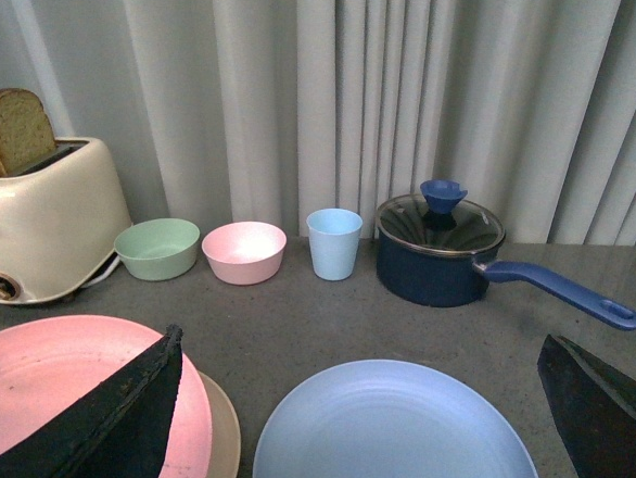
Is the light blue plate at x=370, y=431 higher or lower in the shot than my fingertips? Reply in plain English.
The light blue plate at x=370, y=431 is lower in the shot.
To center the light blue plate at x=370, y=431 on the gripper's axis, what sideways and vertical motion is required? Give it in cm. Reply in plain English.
The move is 4 cm to the right and 27 cm down.
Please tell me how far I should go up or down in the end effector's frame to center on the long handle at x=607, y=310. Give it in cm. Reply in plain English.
For the arm to point straight at the long handle at x=607, y=310, its up/down shift in the gripper frame is 19 cm down.
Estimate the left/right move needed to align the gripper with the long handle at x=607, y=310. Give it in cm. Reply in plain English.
26 cm to the right, roughly.
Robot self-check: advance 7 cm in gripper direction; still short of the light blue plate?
Yes
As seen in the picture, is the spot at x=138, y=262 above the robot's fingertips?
Yes.
